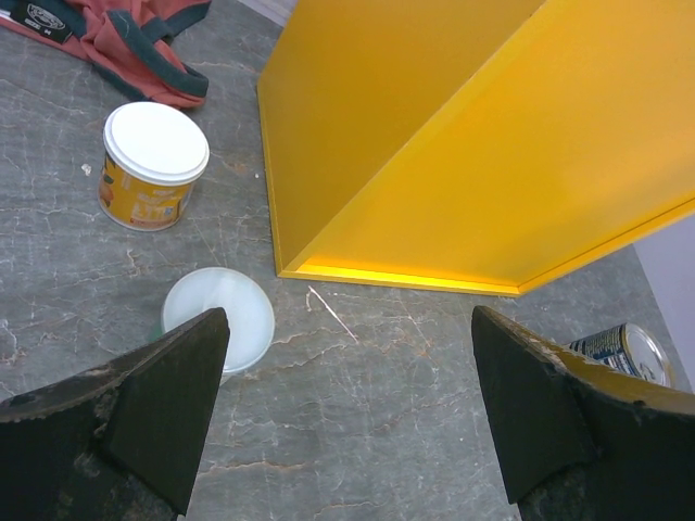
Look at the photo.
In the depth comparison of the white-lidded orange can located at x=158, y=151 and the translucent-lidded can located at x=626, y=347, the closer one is the white-lidded orange can.
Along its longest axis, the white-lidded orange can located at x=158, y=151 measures 0.09 metres.
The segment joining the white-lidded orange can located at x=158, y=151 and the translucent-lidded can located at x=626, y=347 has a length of 0.47 metres.
